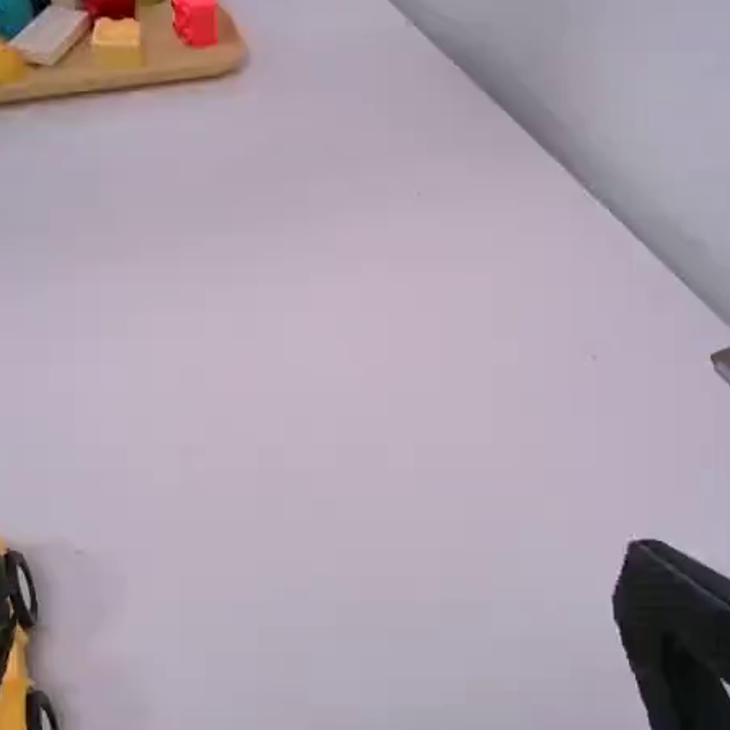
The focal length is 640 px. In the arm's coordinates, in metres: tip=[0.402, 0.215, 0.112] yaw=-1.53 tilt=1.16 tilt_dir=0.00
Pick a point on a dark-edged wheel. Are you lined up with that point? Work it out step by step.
Dark-edged wheel: pixel (21, 584)
Where the gripper would land if lowered vertically: below the image
Error right in the image ≈ -0.090 m
Error up in the image ≈ 0.045 m
Image right, in the arm's axes = (cos(yaw), sin(yaw)) = (cos(-1.53), sin(-1.53)) = (0.041, -0.999)
Image up, in the arm's axes = (-sin(yaw), cos(yaw)) = (0.999, 0.041)
Move = error right * image right + error up * image up = -0.090 * (0.041, -0.999) + 0.045 * (0.999, 0.041) = (0.041, 0.092) m
Goal = tip + move = (0.402, 0.215) + (0.041, 0.092) = (0.443, 0.307) m
Length of the move = sqrt(0.041^2 + 0.092^2) = 0.101 m
Lined up (within 0.02 m)? 0.101 >= 0.02, so no
